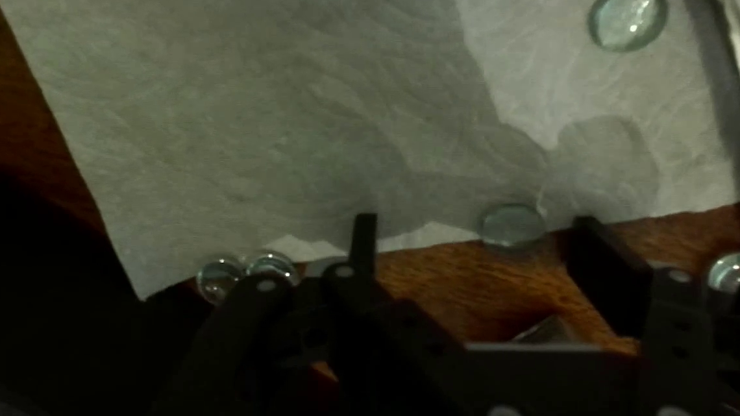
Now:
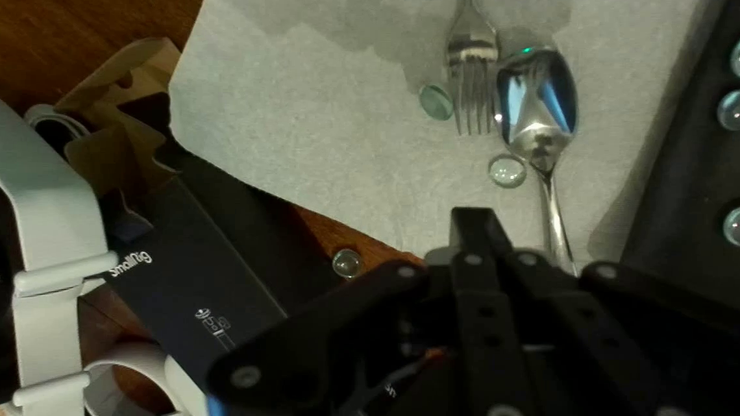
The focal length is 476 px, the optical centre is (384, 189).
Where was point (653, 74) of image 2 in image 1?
out of view
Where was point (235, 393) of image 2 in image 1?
on the gripper
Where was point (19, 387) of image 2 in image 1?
out of view
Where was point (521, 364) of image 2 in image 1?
on the gripper
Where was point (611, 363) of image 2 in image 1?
on the gripper
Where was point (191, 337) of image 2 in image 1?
out of view
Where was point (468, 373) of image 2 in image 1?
on the gripper
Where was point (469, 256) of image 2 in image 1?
on the gripper
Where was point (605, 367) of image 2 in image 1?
on the gripper
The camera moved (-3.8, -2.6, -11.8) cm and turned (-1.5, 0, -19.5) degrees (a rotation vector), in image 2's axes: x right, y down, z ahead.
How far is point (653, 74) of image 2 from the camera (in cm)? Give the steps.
In image 1: out of view, so can't triangulate
Depth: about 22.5 cm
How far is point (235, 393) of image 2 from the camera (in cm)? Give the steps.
In image 1: it moves with the camera, so can't triangulate
Depth: about 8.1 cm
